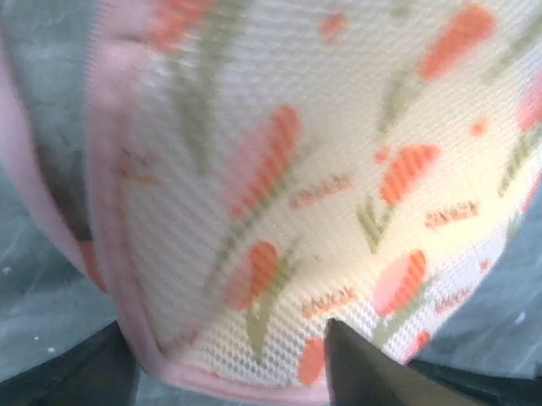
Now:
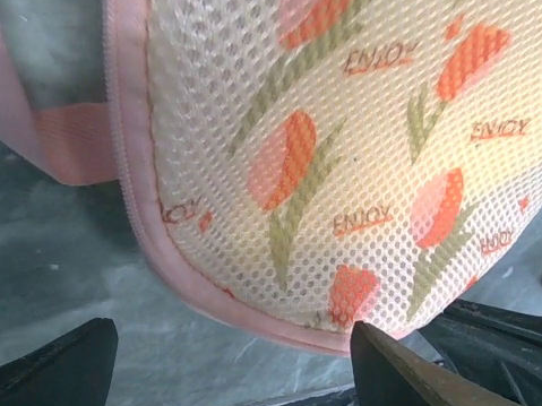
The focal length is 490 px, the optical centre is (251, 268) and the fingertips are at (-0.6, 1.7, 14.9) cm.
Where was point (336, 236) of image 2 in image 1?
[304, 318]
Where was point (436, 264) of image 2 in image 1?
[391, 328]
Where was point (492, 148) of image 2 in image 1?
[448, 228]
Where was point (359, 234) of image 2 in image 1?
[325, 313]
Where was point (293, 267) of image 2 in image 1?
[267, 346]
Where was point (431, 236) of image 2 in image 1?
[391, 306]
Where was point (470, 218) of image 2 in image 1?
[430, 286]
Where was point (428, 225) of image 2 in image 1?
[389, 298]
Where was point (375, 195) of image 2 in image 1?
[339, 281]
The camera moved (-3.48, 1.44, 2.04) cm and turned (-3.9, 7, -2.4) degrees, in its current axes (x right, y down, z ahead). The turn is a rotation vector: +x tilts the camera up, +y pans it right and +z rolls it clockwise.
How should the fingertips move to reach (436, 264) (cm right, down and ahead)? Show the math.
Match in image 1: (391, 328)
Lens distortion: small
With the camera's turn undone = (391, 328) rotated by (3.9, -7, 2.4) degrees = (326, 298)
Shift in x = 326 - 436 = -110 px
Pixels from centre = 326 - 251 = 75 px
Depth = (focal length × move right - pixels from centre × move ahead) / shift = (490 × (-3.48) - 75 × 2.04) / (-110) = (-1705.2 - 153) / (-110) = -1858.2 / (-110) = 16.9 cm
Right of the camera = (x - centre x) × depth / focal length = (436 - 251) × 16.9 / 490 = 6.4 cm
Down from the camera = (y - centre y) × depth / focal length = (264 - 268) × 16.9 / 490 = -0.1 cm
From the fingertips = (right, down, depth) - fingertips = (6.4, -0.1, 16.9) - (-0.6, 1.7, 14.9) = (7.0, -1.8, 2.0) cm
Between the fingers? no
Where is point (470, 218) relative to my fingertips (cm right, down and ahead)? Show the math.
Match in image 1: (430, 286)
Lens distortion: small
With the camera's turn undone = (430, 286) rotated by (3.9, -7, 2.4) degrees = (364, 259)
Shift in x = 364 - 470 = -106 px
Pixels from centre = 364 - 251 = 113 px
Depth = (focal length × move right - pixels from centre × move ahead) / shift = (490 × (-3.48) - 113 × 2.04) / (-106) = (-1705.2 - 230.52) / (-106) = -1935.72 / (-106) = 18.3 cm
Right of the camera = (x - centre x) × depth / focal length = (470 - 251) × 18.3 / 490 = 8.2 cm
Down from the camera = (y - centre y) × depth / focal length = (218 - 268) × 18.3 / 490 = -1.9 cm
From the fingertips = (right, down, depth) - fingertips = (8.2, -1.9, 18.3) - (-0.6, 1.7, 14.9) = (8.8, -3.6, 3.4) cm
Between the fingers? no
